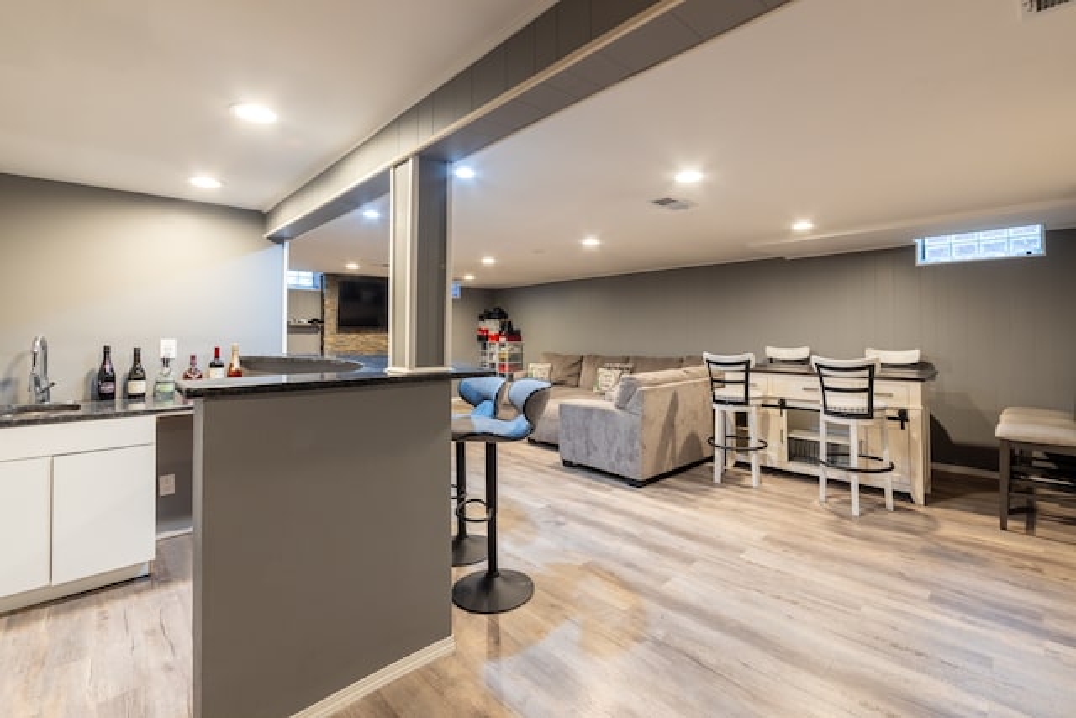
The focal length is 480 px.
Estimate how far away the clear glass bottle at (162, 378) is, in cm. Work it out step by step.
Edges: (164, 357), (164, 400)
Physical span ≈ 27.5 cm
Span in pixels = 400 - 357 = 43 px
Distance = focal length · physical span / span in pixels = 480 · 27.5 / 43 = 307.0 cm
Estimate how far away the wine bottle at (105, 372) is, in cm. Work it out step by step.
Edges: (105, 345), (105, 400)
Physical span ≈ 33.8 cm
Span in pixels = 400 - 345 = 55 px
Distance = focal length · physical span / span in pixels = 480 · 33.8 / 55 = 295.0 cm
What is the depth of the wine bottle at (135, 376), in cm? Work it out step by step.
Edges: (140, 348), (134, 399)
Physical span ≈ 31.7 cm
Span in pixels = √((140 - 134)² + (399 - 348)²) = 51 px
Distance = focal length · physical span / span in pixels = 480 · 31.7 / 51 = 298.4 cm
